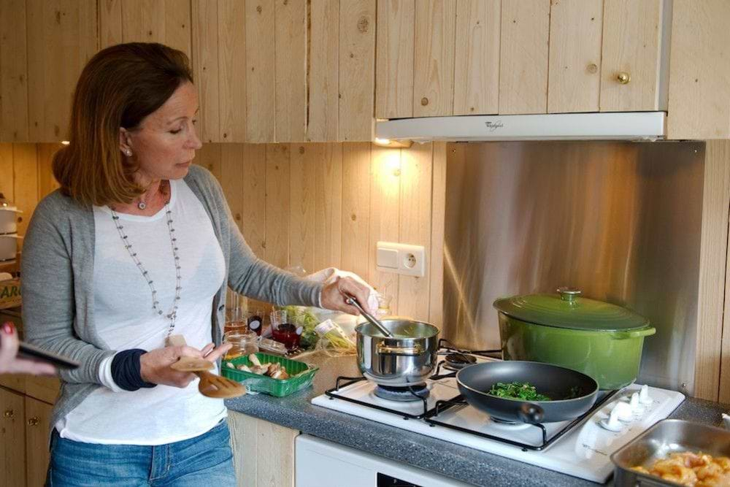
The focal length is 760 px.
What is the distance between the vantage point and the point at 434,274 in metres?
2.14

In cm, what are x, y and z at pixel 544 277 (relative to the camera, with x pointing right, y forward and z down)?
(46, 194, 9)

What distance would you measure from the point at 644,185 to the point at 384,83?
65 centimetres

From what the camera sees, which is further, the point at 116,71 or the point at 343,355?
the point at 343,355

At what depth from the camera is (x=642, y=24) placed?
4.74 ft

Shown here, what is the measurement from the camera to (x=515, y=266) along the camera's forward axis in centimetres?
198

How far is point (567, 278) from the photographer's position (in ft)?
6.23

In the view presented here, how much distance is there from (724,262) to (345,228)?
42.3 inches

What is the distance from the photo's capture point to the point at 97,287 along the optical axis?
4.90 feet

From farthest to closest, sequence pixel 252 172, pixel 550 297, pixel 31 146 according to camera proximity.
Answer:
pixel 31 146 > pixel 252 172 > pixel 550 297

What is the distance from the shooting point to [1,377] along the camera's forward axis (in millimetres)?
2441

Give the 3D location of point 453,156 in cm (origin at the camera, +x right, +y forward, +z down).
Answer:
(24, 206, -24)

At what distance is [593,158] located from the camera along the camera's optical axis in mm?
1832

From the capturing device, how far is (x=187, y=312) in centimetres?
160

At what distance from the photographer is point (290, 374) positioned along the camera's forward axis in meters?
1.85

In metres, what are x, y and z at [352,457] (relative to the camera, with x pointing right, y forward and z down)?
(-0.03, 1.56, 0.44)

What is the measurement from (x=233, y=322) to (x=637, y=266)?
3.78 feet

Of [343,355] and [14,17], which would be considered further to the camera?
[14,17]

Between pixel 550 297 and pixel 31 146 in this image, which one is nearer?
pixel 550 297

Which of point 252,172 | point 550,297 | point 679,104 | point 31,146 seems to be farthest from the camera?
point 31,146

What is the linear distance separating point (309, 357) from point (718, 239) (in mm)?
1059

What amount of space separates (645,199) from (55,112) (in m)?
1.85

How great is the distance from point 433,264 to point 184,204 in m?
0.77
